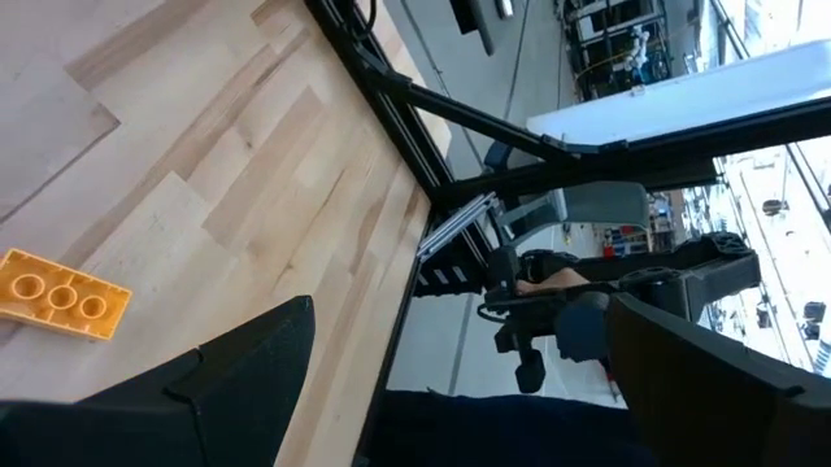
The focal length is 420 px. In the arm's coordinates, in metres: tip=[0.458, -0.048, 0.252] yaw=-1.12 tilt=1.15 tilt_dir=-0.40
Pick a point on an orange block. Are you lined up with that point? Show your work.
Orange block: pixel (56, 299)
Where the gripper would land if it went straight down: (41, 342)
Offset right in the picture ≈ -0.005 m (as if seen from straight overhead; perspective puts the point's pixel right of the landing spot)
Offset up in the picture ≈ 0.022 m
Picture right, in the arm's axes = (cos(yaw), sin(yaw)) = (cos(-1.12), sin(-1.12)) = (0.436, -0.900)
Picture up, in the arm's axes = (-sin(yaw), cos(yaw)) = (0.900, 0.436)
Move = offset right * picture right + offset up * picture up = -0.005 * (0.436, -0.900) + 0.022 * (0.900, 0.436) = (0.018, 0.014) m
New position = tip + move = (0.458, -0.048) + (0.018, 0.014) = (0.476, -0.034) m
Distance to move = sqrt(0.018^2 + 0.014^2) = 0.023 m
Lined up (within 0.02 m)? 0.023 >= 0.02, so no
